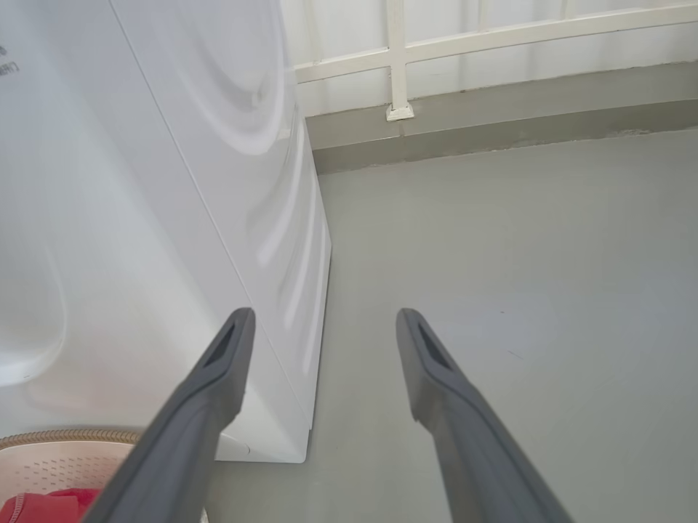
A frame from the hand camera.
How far is the surface at x=28, y=387 from me, looking through this camera? ~29.1 cm
Is the surface at x=90, y=162 farther from the camera than the surface at x=578, y=473? Return a boolean. False
I need to know which is nearer the camera, the surface at x=405, y=40 or the surface at x=128, y=121. The surface at x=128, y=121
What distance is there between the surface at x=302, y=298 and the surface at x=90, y=162? ~30.9 cm
